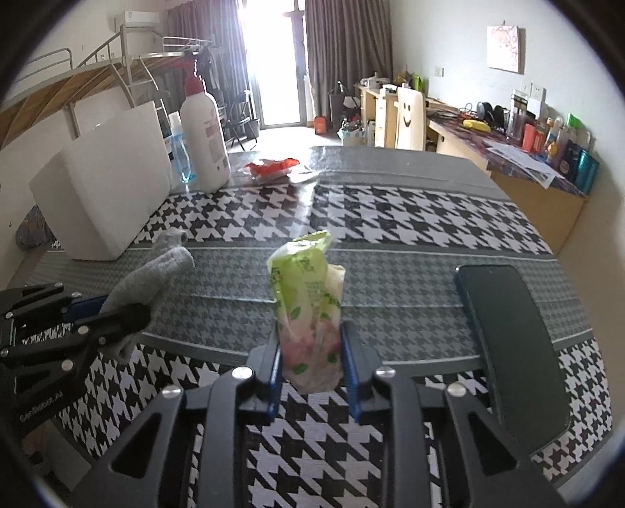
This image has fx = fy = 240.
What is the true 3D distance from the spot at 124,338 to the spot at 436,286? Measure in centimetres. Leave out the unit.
22.6
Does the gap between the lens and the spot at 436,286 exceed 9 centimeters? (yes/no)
Yes.
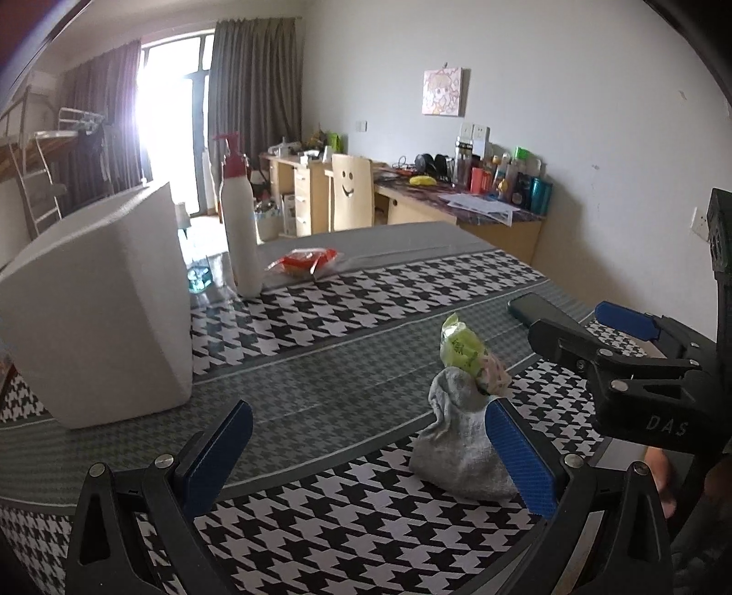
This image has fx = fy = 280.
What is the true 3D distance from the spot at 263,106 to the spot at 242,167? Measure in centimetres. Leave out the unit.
356.6
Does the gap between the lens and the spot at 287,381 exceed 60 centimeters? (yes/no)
No.
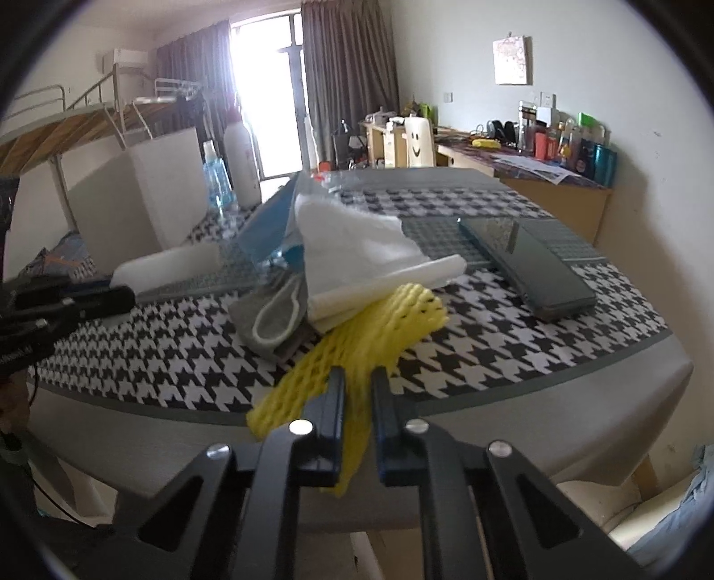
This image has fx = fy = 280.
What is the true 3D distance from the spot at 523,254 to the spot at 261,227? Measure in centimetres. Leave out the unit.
23.9
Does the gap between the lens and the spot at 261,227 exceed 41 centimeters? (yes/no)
No.
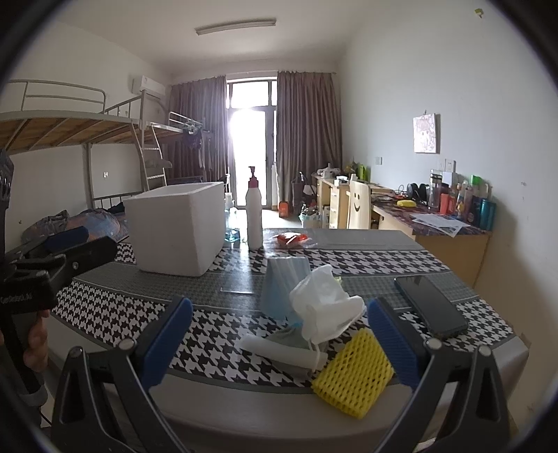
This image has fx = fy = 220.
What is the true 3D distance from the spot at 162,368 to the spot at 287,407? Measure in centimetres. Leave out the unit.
15.0
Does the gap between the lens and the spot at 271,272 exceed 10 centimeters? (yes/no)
Yes.
